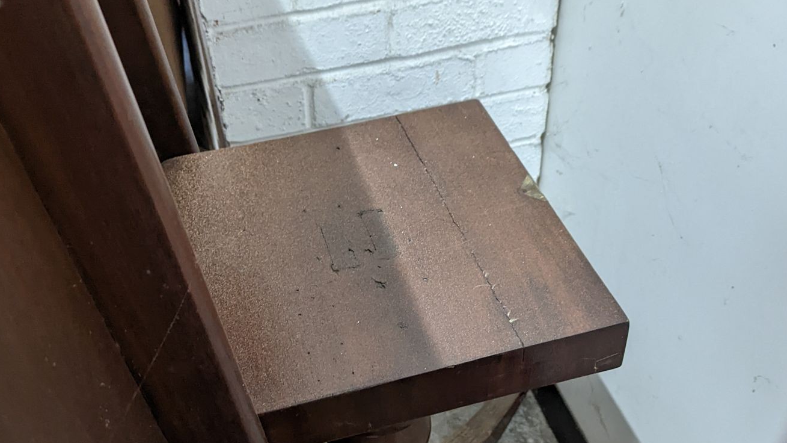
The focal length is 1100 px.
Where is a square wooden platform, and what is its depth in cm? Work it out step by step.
Pixel: (391, 271)
Endpoints: (192, 238), (624, 315)
Size in pixels = √((624 − 192)² + (315 − 238)²) = 439 px
Physical size ≈ 32.3 cm
Depth = focal length × physical size ÷ size in pixels = 1100 × 32.3 ÷ 439 = 80.9 cm
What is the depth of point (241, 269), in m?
0.811
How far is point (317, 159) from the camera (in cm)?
90.3
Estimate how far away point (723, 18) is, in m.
0.914
